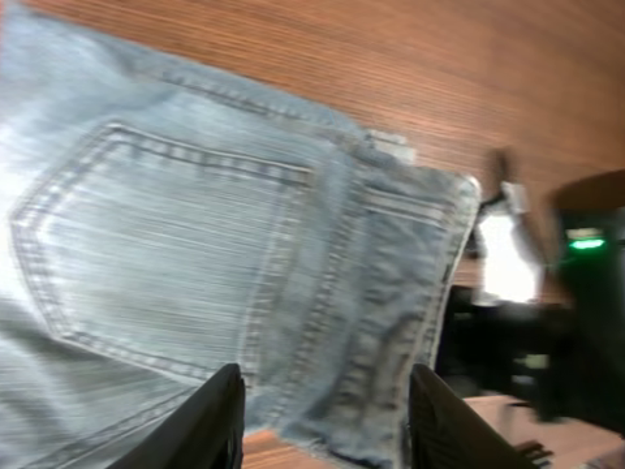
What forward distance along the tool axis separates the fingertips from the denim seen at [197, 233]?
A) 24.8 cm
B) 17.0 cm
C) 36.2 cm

B

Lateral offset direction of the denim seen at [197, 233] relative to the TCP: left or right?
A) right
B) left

B

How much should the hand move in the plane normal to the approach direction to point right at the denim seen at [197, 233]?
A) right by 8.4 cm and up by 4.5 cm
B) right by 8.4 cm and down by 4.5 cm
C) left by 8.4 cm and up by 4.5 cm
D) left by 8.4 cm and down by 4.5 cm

D

